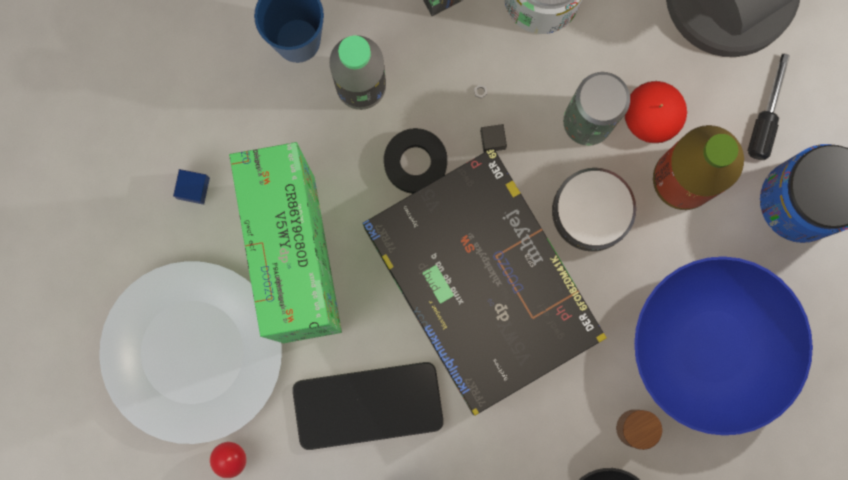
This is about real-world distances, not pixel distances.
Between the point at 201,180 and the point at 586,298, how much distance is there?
419 millimetres

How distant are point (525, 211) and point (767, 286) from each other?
26.3 cm

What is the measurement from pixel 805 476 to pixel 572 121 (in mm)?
441

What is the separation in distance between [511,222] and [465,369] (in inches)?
6.09

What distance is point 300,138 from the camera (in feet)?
5.179

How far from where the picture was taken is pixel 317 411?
1.543m

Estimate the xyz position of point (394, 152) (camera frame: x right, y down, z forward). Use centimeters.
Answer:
(-3.1, -9.1, 155.8)

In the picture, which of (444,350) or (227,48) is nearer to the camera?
(444,350)

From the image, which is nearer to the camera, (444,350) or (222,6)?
(444,350)

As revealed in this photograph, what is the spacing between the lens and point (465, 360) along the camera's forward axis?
149.0cm

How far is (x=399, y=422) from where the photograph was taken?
1542mm

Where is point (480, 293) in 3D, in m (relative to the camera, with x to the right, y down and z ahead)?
(0.057, 0.054, 1.496)

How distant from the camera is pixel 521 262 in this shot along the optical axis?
1499mm

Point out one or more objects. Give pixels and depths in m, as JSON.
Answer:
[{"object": "block", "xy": [191, 186], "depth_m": 1.544}]

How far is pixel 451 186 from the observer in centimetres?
150.6

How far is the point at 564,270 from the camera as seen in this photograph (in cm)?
149.8

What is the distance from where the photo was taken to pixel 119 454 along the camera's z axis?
60.89 inches
